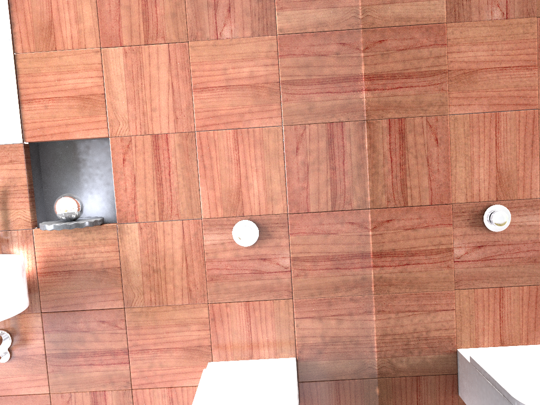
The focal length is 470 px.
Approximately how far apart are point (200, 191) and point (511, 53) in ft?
4.06

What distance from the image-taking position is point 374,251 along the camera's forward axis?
1.66 metres

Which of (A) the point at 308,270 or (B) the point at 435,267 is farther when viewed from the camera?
(A) the point at 308,270

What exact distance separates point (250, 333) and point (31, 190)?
976 millimetres

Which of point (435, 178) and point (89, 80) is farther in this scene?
point (89, 80)

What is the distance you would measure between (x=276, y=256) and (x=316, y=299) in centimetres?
22

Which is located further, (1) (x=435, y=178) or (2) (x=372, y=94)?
(2) (x=372, y=94)

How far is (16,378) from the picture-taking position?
5.85 ft

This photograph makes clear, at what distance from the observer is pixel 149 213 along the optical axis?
5.64ft

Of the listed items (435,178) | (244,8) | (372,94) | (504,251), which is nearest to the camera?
(504,251)

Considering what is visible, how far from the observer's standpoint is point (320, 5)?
1.63m

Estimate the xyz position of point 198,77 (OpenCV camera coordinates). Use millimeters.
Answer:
(-257, -447, 1670)

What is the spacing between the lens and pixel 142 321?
5.76ft

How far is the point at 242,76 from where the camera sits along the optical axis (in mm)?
1666

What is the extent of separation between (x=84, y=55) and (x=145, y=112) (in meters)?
0.30

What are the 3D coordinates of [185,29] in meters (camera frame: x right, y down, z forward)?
(-0.30, -0.62, 1.66)

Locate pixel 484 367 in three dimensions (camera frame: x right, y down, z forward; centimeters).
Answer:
(35, 27, 77)

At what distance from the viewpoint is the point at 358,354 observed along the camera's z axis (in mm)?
1736

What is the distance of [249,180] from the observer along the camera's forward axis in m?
1.70

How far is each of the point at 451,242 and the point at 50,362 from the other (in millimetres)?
1569

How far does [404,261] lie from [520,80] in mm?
712

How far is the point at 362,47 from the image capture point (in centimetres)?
164

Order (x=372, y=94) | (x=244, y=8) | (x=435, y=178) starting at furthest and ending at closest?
(x=244, y=8)
(x=372, y=94)
(x=435, y=178)
